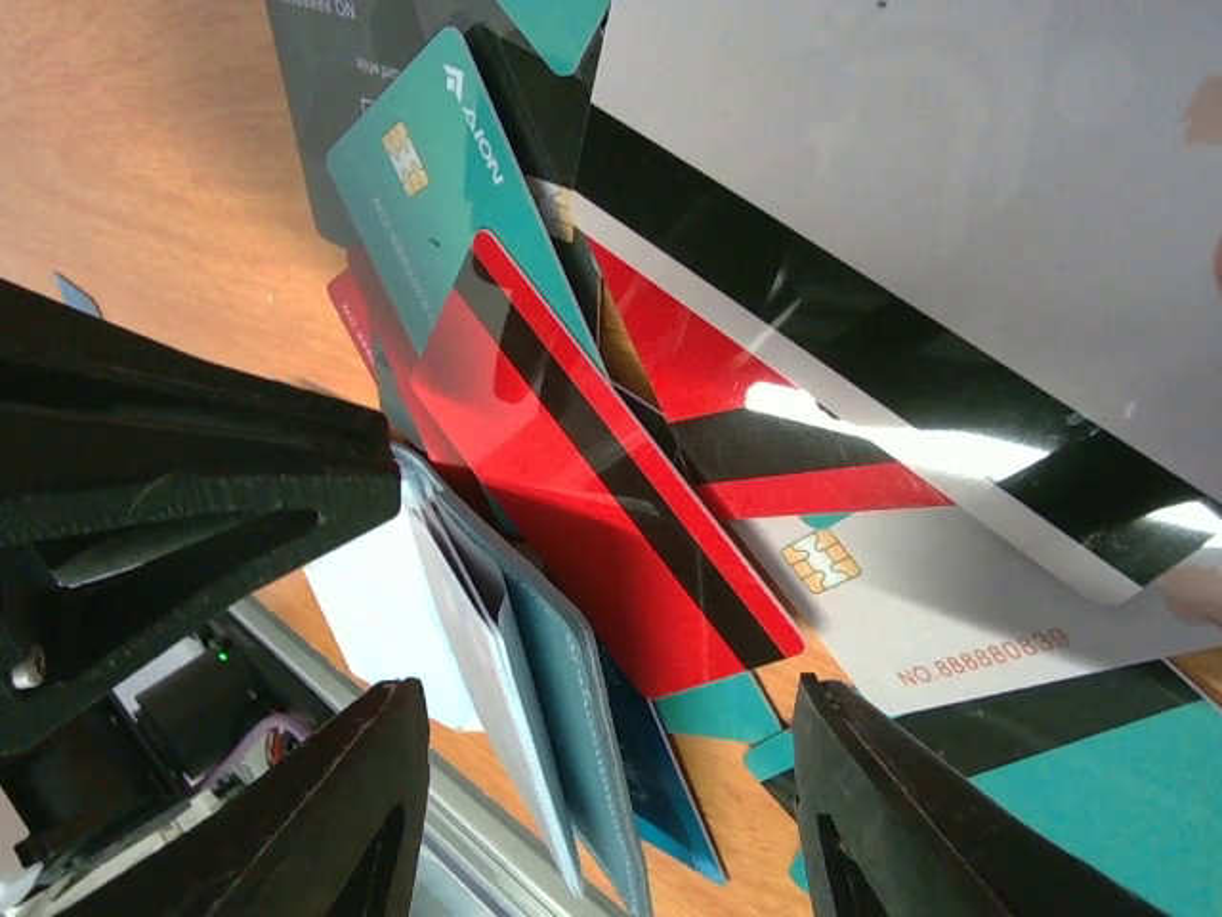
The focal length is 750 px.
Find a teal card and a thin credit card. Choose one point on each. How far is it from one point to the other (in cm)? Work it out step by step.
Teal card: at (426, 172), depth ≈ 12.6 cm
Thin credit card: at (537, 421), depth ≈ 13.8 cm
Difference across the image ≈ 4.5 cm
Depth difference = 13.8 − 12.6 = 1.2 cm
Total distance = √(difference across the image² + depth difference²) = √(4.5² + 1.2²) = 4.7 cm
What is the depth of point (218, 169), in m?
0.192
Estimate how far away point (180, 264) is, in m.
0.245
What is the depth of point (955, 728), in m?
0.109
